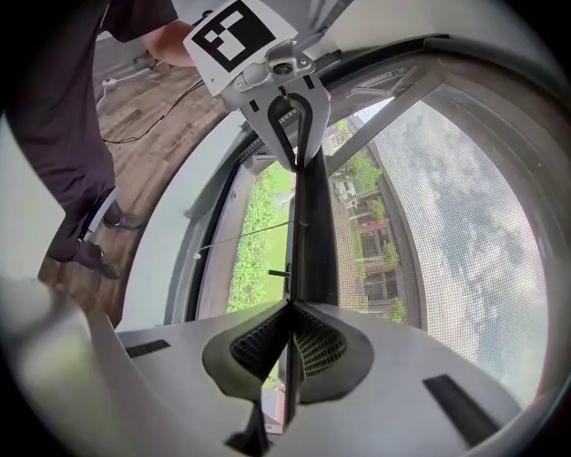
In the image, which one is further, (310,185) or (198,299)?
(198,299)

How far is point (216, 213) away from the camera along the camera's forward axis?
415 millimetres

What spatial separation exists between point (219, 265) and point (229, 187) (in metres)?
0.270

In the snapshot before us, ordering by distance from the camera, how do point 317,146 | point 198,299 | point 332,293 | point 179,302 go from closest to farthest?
point 332,293
point 317,146
point 198,299
point 179,302

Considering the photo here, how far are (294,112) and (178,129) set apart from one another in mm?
1674

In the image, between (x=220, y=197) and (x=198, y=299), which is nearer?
(x=198, y=299)

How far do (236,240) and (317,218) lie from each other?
1.362ft

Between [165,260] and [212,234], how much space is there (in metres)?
0.857

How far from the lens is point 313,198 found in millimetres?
137

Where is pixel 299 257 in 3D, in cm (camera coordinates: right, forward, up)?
(1.2, 12.1, -2.6)

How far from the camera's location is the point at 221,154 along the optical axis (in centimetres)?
144.8

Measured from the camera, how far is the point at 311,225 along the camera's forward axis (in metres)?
0.127

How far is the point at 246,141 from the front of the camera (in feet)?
1.506

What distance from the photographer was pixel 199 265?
337 millimetres

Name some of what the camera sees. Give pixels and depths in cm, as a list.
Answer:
- bar (314, 216): 13.0 cm

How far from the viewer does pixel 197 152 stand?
1.225m

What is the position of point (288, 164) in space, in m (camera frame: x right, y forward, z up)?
(0.003, 0.160, 0.079)

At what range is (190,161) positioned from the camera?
3.803ft
